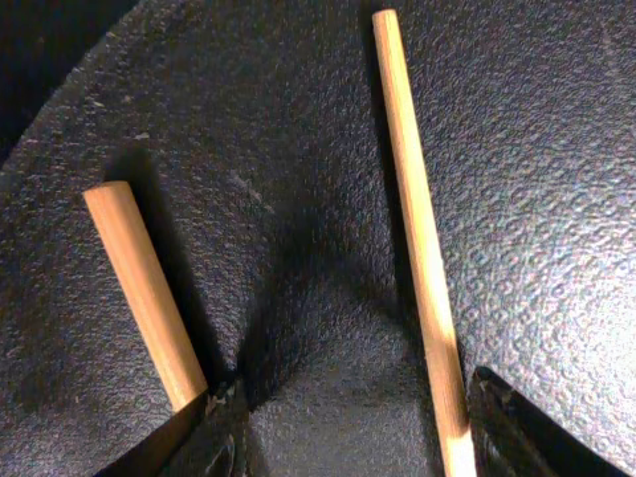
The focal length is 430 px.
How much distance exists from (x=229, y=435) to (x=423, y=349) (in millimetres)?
44

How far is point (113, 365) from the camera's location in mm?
100

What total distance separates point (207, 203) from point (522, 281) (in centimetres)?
6.9

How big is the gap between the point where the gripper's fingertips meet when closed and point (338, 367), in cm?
0.7

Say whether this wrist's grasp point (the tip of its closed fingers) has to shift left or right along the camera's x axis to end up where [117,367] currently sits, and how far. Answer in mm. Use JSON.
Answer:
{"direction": "left", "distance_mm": 53}

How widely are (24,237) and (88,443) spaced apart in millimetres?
51

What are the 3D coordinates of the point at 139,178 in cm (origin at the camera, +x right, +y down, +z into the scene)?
(-3.5, -1.2, 9.0)

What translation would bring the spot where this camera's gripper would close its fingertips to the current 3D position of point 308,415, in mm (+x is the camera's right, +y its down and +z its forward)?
(-11, 8, 7)

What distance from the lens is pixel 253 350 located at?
9.8cm

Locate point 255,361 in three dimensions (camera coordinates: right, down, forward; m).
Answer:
(-0.014, 0.028, 0.099)

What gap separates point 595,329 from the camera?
0.093 m

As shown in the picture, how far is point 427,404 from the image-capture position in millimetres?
99

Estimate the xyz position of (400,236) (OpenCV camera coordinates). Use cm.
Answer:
(1.8, 0.0, 9.0)

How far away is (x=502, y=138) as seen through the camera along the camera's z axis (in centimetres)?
8.4

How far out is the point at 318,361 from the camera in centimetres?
9.8

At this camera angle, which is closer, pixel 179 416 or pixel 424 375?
pixel 179 416

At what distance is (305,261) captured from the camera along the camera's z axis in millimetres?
93

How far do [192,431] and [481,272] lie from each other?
0.208 ft

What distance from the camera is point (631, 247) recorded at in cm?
8.8

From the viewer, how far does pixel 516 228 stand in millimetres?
88

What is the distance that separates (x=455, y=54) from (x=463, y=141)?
1.6 centimetres

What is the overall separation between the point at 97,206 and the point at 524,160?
0.268 feet
